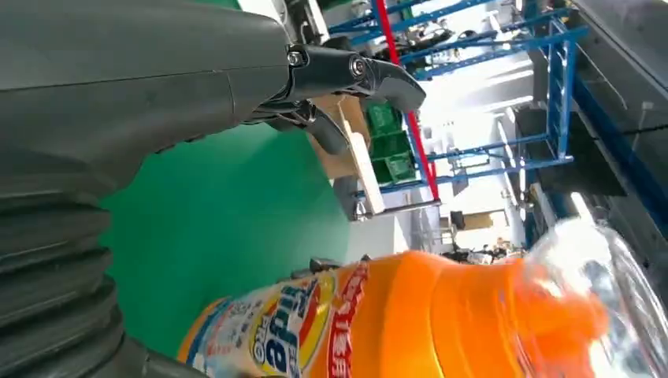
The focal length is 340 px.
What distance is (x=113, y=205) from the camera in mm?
359

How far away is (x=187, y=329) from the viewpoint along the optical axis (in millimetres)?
415

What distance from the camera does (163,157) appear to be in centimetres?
43.8

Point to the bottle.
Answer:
(441, 323)
